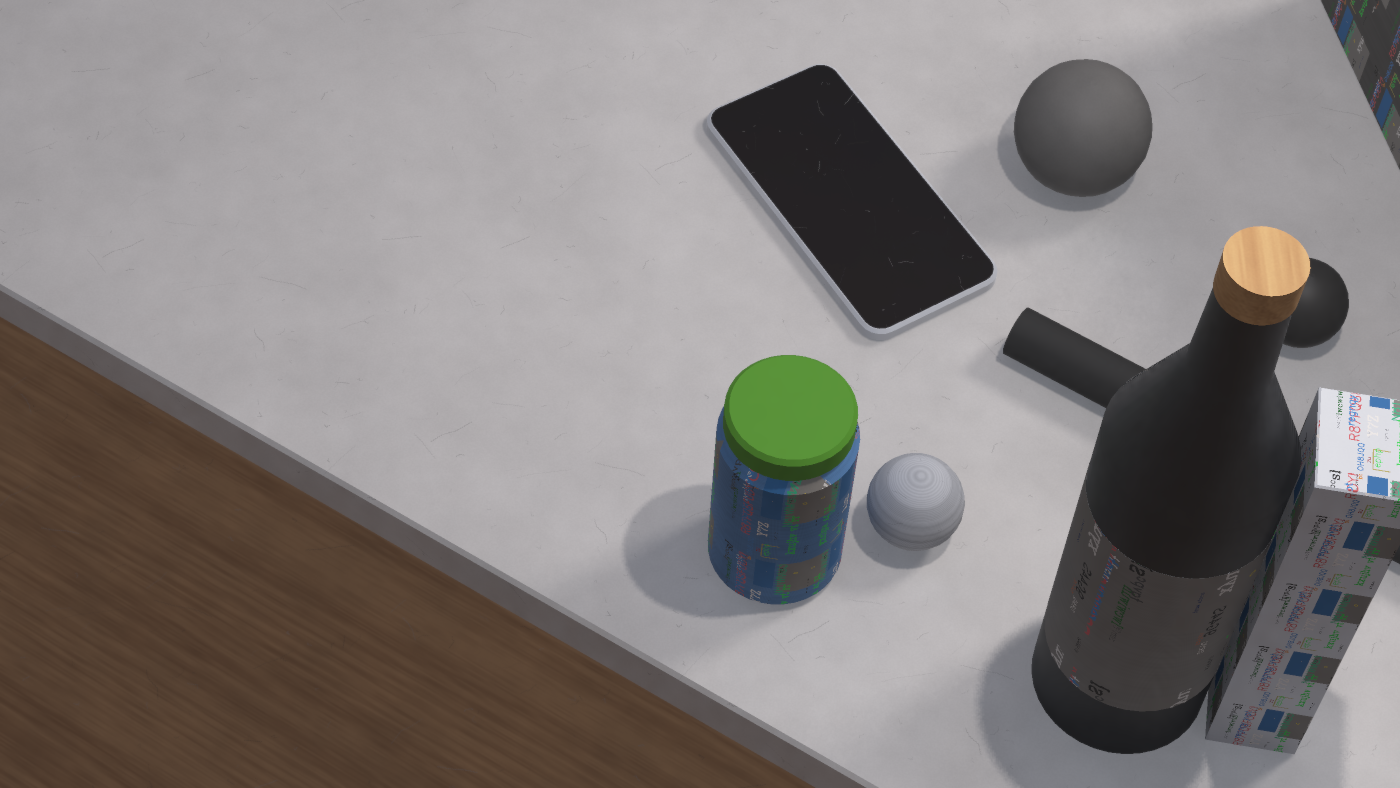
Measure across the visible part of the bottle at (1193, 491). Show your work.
Real size ≈ 7.4 cm
Opposite edges: (1093, 450), (1276, 526)
Size in the image = √((1276 - 1093)² + (526 - 450)²) = 198 px
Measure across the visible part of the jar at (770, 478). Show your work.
Real size ≈ 5.8 cm
Opposite edges: (713, 474), (852, 485)
Size in the image = √((852 - 713)² + (485 - 474)²) = 139 px
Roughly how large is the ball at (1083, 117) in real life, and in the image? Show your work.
Real size ≈ 6.5 cm
Opposite edges: (1083, 59), (1083, 196)
Size in the image = 196 - 59 = 137 px
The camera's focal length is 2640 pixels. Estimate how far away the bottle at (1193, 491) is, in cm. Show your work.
Depth = focal length · real size / size in the image = 2640 · 7.4 / 198 = 98.7 cm
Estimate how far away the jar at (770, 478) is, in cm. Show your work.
Depth = focal length · real size / size in the image = 2640 · 5.8 / 139 = 110.2 cm
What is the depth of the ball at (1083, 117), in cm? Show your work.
Depth = focal length · real size / size in the image = 2640 · 6.5 / 137 = 125.3 cm
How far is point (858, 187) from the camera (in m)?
1.289
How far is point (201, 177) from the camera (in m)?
1.288
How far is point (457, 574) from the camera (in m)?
1.194
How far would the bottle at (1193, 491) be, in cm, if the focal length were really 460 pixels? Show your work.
Depth = focal length · real size / size in the image = 460 · 7.4 / 198 = 17.2 cm
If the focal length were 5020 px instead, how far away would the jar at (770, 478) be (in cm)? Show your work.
Depth = focal length · real size / size in the image = 5020 · 5.8 / 139 = 209.5 cm
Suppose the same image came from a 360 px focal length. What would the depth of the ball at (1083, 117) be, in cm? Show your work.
Depth = focal length · real size / size in the image = 360 · 6.5 / 137 = 17.1 cm
